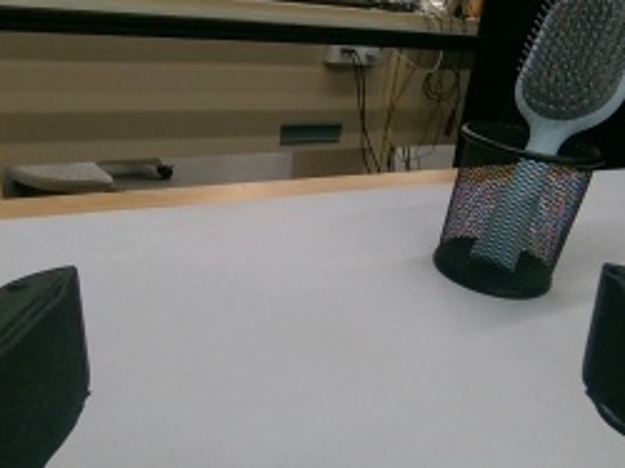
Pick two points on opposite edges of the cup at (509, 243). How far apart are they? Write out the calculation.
Actual size ~ 9.4 cm
Opposite edges: (498, 296), (529, 154)
Apparent size = sqrt((529 - 498)**2 + (296 - 154)**2) = 145 px
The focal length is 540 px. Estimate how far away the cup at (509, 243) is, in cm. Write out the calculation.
Depth = focal length * actual size / apparent size = 540 * 9.4 / 145 = 35.0 cm
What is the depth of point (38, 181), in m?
1.837
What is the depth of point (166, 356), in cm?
27.1
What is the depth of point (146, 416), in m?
0.232
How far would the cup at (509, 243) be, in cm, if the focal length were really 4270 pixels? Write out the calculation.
Depth = focal length * actual size / apparent size = 4270 * 9.4 / 145 = 276.8 cm
